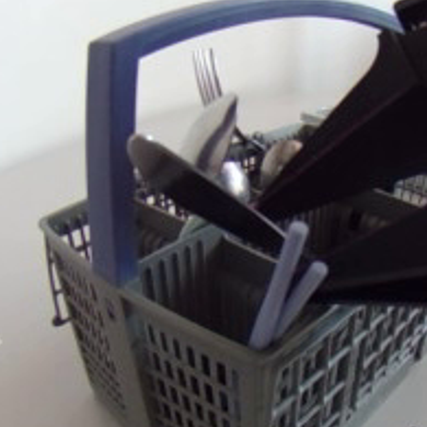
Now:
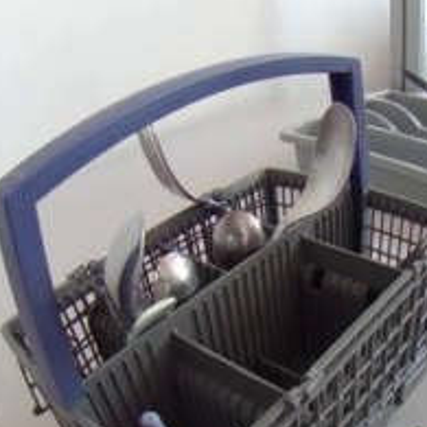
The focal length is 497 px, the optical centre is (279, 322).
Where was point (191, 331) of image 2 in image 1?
[239, 239]
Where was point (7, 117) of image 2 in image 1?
[33, 67]
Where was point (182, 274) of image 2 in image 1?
[238, 187]
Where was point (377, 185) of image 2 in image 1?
hidden
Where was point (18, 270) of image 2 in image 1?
[108, 129]
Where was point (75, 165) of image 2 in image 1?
[178, 39]
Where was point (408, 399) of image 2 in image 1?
[426, 355]
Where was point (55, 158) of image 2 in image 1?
[162, 27]
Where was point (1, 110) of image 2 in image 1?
[27, 60]
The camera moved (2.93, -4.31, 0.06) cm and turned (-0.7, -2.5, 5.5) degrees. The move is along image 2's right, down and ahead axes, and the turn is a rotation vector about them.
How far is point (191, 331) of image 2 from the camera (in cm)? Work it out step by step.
Match in image 1: (239, 239)
Lens distortion: small
Corrected for the turn = (239, 239) rotated by (0.7, 2.5, -5.5) degrees = (253, 236)
Disparity in y = 236 - 331 = -95 px
Pixels from centre = 236 - 322 = -86 px
Depth = (focal length · move down - pixels from centre · move ahead) / disparity = (497 · (-4.31) - (-86) · 0.06) / (-95) = (-2142.07 - (-5.16)) / (-95) = -2136.91 / (-95) = 22.5 cm
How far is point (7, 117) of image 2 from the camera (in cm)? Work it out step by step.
Match in image 1: (33, 67)
Lens distortion: too large to triangulate
Depth by eye ≈ 59.4 cm
